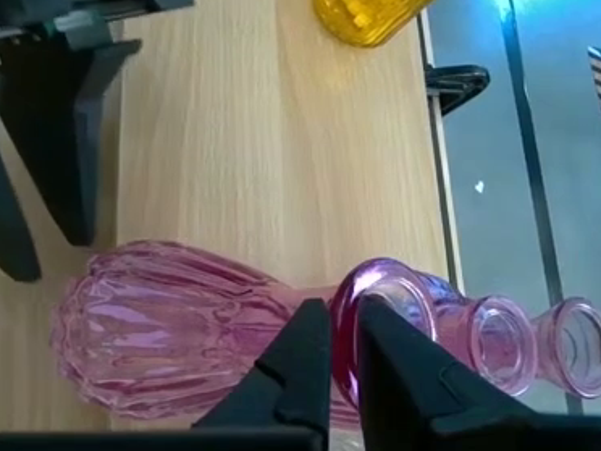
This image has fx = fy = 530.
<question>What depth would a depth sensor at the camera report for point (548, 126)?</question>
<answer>1895 millimetres.</answer>
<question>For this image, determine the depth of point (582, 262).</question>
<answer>1806 millimetres.</answer>
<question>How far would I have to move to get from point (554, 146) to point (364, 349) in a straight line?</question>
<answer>2040 millimetres.</answer>
